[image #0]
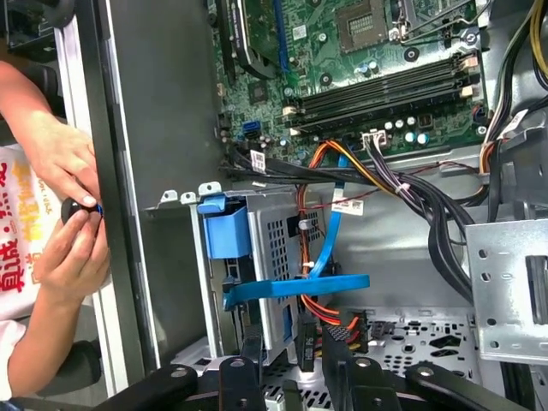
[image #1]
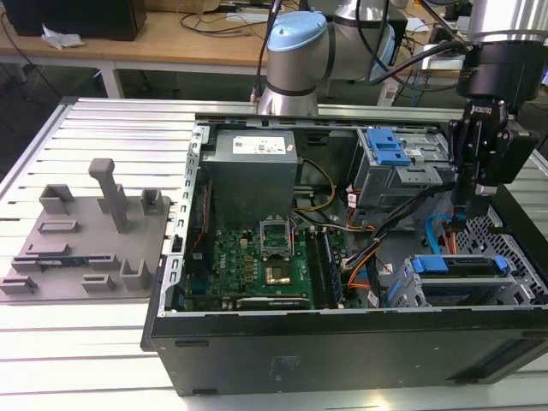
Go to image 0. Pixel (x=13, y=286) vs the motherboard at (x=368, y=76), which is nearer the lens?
Pretty sure it's the motherboard at (x=368, y=76).

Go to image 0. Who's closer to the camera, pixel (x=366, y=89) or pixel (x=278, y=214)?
Pixel (x=278, y=214) is closer to the camera.

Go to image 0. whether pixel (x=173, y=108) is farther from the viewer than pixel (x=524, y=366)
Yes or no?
yes

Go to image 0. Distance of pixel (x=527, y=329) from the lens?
14.0 centimetres, roughly.

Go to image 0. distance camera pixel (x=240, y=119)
Roughly 35.6 centimetres.

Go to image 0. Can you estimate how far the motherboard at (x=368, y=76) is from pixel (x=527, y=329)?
Somewhere around 23.0 centimetres.

